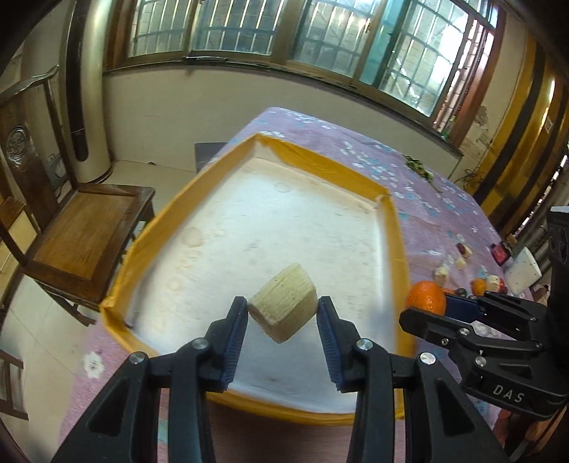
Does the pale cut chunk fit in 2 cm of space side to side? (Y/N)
N
